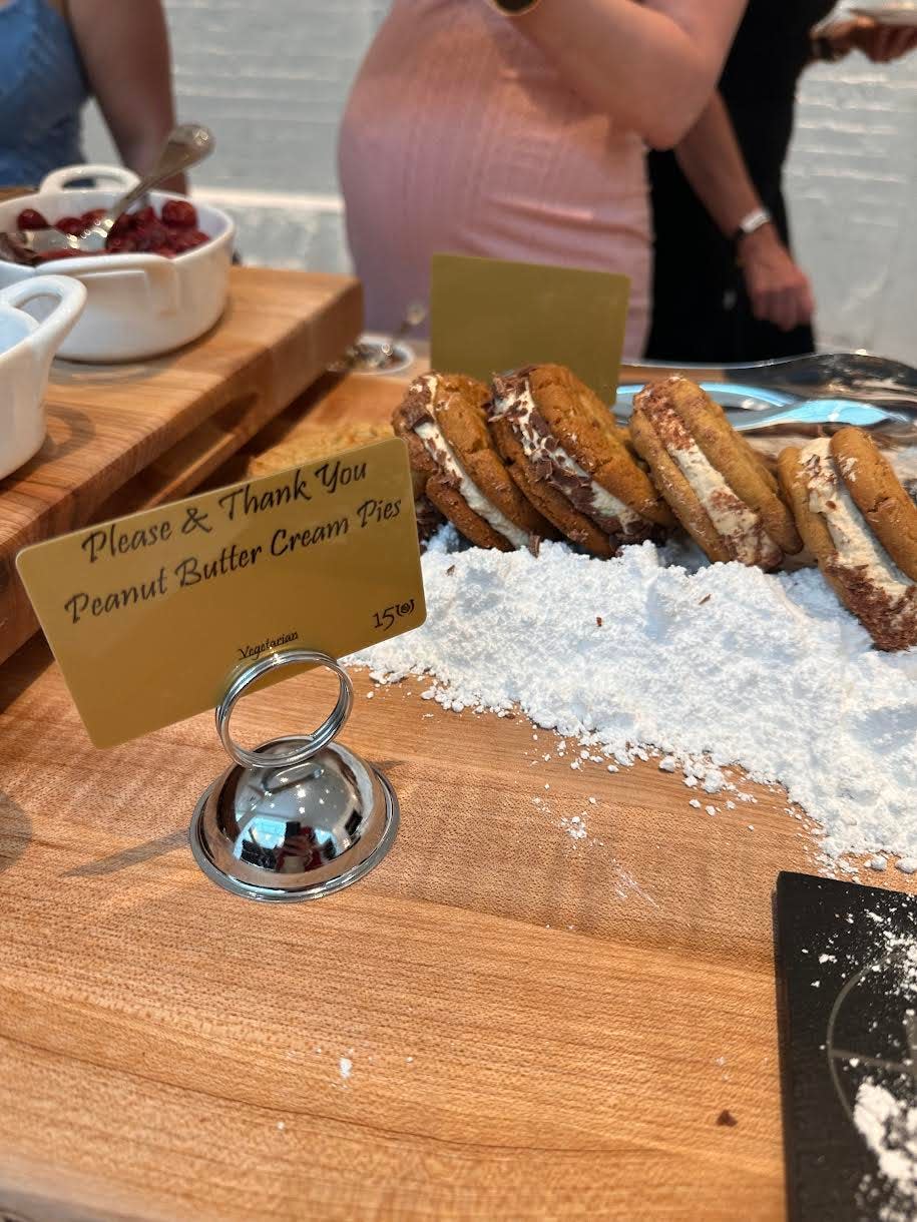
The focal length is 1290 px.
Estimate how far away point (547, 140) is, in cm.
44.7
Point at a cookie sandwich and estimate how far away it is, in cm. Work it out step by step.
Pixel: (575, 460)
Endpoints: (504, 374), (638, 540)
Apparent size = √((638 - 504)² + (540 - 374)²) = 213 px
Physical size ≈ 5.4 cm
Depth = focal length · physical size / apparent size = 1290 · 5.4 / 213 = 32.7 cm
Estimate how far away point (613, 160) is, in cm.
45.7
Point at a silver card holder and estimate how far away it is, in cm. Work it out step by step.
Pixel: (293, 805)
Endpoints: (283, 900), (307, 651)
Apparent size = √((307 - 283)² + (900 - 651)²) = 250 px
Physical size ≈ 5.3 cm
Depth = focal length · physical size / apparent size = 1290 · 5.3 / 250 = 27.3 cm
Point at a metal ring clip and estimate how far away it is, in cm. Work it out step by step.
Pixel: (307, 739)
Endpoints: (221, 742), (349, 676)
Apparent size = √((349 - 221)² + (742 - 676)²) = 144 px
Physical size ≈ 3.0 cm
Depth = focal length · physical size / apparent size = 1290 · 3.0 / 144 = 26.9 cm
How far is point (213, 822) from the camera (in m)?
0.28
